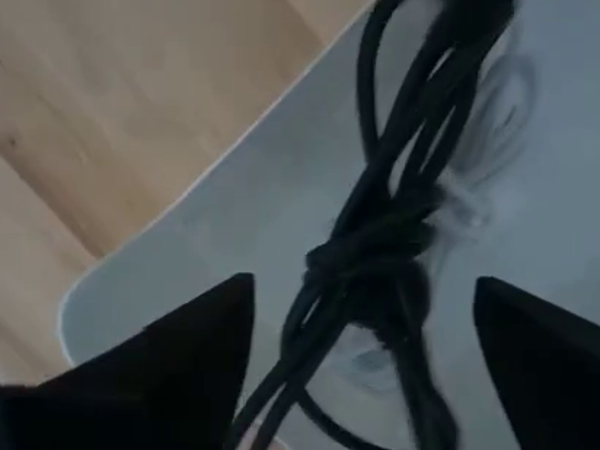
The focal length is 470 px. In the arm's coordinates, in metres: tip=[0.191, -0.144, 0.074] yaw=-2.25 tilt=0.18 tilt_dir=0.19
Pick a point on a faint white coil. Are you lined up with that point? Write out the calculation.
Faint white coil: at (495, 143)
Where the gripper would land: (381, 252)
Error right in the picture ~ 0.042 m
Error up in the picture ~ 0.030 m
Picture right, in the arm's axes = (cos(yaw), sin(yaw)) = (cos(-2.25), sin(-2.25)) = (-0.628, -0.778)
Picture up, in the arm's axes = (-sin(yaw), cos(yaw)) = (0.778, -0.628)
Move = error right * picture right + error up * picture up = 0.042 * (-0.628, -0.778) + 0.030 * (0.778, -0.628) = (-0.003, -0.052) m
Goal = tip + move = (0.191, -0.144) + (-0.003, -0.052) = (0.188, -0.196) m
Length of the move = sqrt((-0.003)**2 + (-0.052)**2) = 0.052 m
Lined up (within 0.02 m)? 0.052 >= 0.02, so no
